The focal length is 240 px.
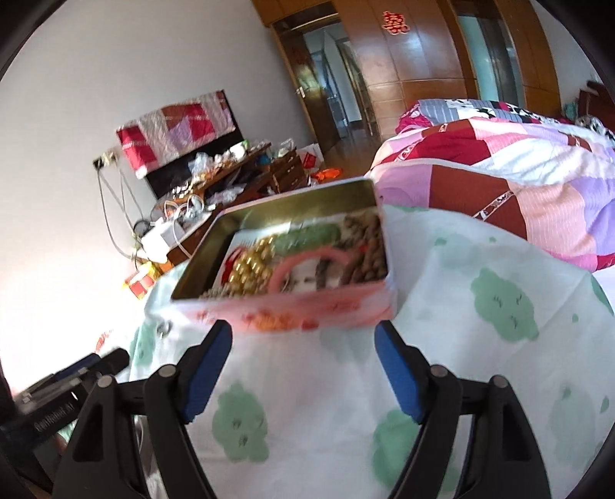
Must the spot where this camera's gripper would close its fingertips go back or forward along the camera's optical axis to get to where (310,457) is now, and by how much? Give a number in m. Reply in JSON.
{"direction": "back", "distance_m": 0.025}

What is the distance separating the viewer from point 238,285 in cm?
21.8

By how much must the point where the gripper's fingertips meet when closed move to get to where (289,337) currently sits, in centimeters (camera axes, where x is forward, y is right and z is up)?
(5.4, -0.9, -2.4)

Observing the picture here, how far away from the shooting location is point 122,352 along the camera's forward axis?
13.6 cm

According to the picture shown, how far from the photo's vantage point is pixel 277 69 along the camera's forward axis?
2.11 m

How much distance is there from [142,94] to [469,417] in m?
1.94

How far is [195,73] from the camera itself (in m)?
1.32

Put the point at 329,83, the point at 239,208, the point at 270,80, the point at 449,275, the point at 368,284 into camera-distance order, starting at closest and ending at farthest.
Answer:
the point at 368,284 → the point at 449,275 → the point at 239,208 → the point at 270,80 → the point at 329,83

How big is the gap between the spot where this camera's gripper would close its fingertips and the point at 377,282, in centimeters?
5.1

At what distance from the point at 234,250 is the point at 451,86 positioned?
9.492 ft

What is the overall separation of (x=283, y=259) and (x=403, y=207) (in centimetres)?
15.4

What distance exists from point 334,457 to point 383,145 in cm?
97.3

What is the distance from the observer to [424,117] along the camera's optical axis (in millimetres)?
844

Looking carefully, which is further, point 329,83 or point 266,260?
point 329,83

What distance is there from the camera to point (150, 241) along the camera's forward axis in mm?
982

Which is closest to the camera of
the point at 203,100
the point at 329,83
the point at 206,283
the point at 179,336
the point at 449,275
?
the point at 449,275

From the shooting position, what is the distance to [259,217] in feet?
0.97

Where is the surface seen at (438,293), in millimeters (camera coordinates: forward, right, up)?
(158, 106, -24)

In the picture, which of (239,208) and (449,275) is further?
(239,208)

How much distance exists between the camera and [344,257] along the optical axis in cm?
20.2

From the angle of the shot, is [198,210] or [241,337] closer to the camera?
[241,337]

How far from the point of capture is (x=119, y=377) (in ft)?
0.62

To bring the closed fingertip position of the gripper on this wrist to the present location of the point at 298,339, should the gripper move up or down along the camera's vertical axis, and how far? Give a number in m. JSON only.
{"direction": "down", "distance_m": 0.025}

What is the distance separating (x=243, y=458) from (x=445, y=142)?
752 mm

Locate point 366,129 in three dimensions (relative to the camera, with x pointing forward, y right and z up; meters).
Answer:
(3.305, 1.087, 2.163)

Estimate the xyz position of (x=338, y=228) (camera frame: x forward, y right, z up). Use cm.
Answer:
(21.5, 3.5, 3.1)

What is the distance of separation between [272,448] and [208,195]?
4.603 ft
